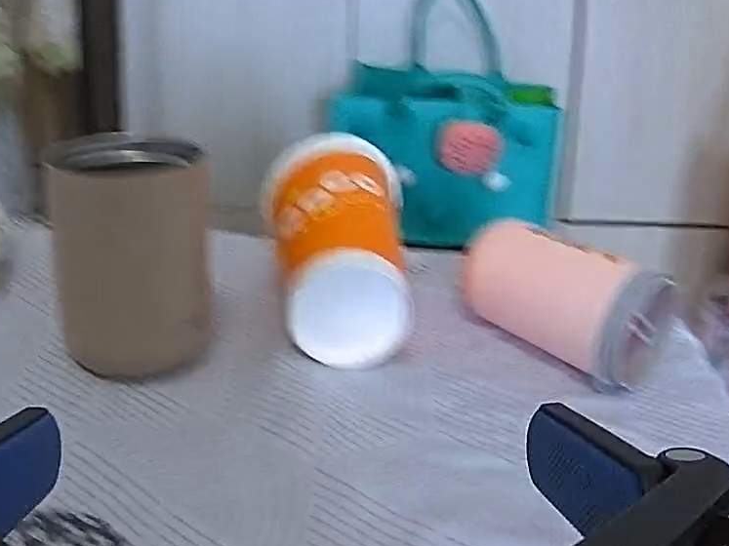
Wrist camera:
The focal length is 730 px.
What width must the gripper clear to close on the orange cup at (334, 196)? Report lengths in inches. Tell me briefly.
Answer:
My estimate is 2.5 in.
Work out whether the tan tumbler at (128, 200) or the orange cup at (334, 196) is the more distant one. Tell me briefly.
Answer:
That would be the orange cup.
